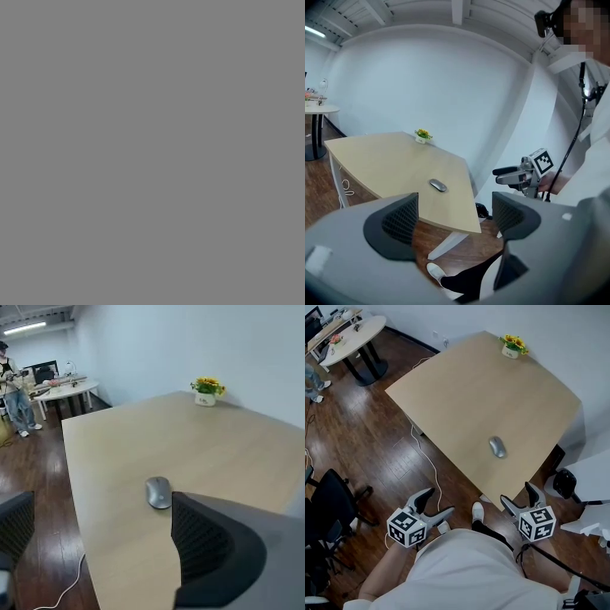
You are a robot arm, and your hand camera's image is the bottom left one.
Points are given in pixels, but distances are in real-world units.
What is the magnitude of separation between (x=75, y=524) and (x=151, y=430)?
3.131 ft

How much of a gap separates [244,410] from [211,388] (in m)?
0.234

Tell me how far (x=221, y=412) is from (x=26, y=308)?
4.808m

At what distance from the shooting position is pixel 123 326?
4.750 ft

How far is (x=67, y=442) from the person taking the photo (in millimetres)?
631

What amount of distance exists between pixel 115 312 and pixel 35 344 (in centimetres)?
430.4

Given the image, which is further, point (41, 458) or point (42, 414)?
point (42, 414)

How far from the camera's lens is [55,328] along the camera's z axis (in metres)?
3.106

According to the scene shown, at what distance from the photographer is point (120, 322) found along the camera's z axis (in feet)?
4.760

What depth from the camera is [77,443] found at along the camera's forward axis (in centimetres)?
62.8

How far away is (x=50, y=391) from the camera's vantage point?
1.670 m

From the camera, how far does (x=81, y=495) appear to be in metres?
0.408

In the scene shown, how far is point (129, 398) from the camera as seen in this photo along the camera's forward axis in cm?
214.3

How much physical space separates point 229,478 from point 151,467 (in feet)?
0.781

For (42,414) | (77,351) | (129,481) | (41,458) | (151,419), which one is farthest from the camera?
(77,351)

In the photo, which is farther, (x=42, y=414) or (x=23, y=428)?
(x=42, y=414)

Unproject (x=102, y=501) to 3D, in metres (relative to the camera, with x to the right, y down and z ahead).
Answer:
(-0.128, 0.122, 0.398)

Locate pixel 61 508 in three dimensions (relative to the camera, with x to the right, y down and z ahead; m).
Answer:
(-0.747, 0.484, 1.180)

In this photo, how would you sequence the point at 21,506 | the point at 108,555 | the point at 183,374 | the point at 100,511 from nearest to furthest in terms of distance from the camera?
1. the point at 21,506
2. the point at 108,555
3. the point at 100,511
4. the point at 183,374

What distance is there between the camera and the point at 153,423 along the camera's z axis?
77.3 centimetres

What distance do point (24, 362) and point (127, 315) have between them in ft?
15.670

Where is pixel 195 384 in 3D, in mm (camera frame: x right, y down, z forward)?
(293, -441, 922)
